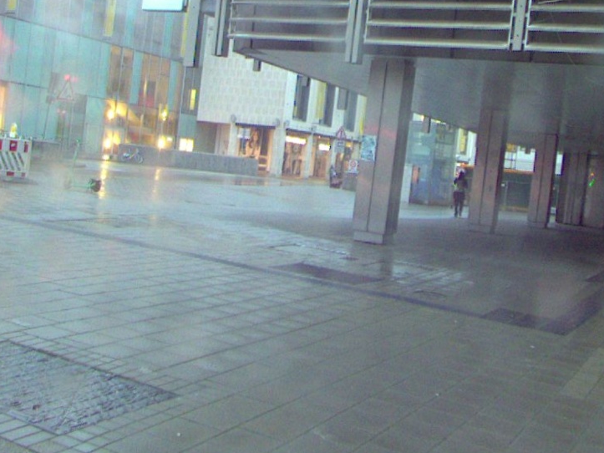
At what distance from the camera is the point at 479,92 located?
17.5 m

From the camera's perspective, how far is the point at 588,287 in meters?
11.9

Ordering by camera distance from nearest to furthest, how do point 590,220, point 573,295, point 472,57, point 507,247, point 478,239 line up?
point 573,295
point 472,57
point 507,247
point 478,239
point 590,220

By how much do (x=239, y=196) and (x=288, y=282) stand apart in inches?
765

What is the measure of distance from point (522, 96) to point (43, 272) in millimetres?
12105

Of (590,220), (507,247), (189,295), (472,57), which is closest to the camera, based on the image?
(189,295)

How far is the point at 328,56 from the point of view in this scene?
571 inches

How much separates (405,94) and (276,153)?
61.0 metres

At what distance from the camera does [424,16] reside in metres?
13.3

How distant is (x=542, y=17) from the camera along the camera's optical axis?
41.1 ft

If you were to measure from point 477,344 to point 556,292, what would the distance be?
14.6 feet

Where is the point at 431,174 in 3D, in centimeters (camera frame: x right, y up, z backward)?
(669, 262, -4283)

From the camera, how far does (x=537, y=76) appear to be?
46.2ft

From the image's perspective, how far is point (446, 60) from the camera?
1350 centimetres

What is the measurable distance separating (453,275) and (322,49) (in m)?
4.71

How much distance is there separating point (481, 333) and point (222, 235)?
20.8 ft

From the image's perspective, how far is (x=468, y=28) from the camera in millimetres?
11849

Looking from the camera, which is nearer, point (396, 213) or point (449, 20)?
point (449, 20)

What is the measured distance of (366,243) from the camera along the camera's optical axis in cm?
1428

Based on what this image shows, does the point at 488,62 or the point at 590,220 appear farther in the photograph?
the point at 590,220

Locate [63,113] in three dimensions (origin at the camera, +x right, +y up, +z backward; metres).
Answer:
(-5.94, 2.70, -20.19)

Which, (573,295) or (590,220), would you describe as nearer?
(573,295)

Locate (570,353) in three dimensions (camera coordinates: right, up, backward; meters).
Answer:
(2.34, -1.06, -7.35)
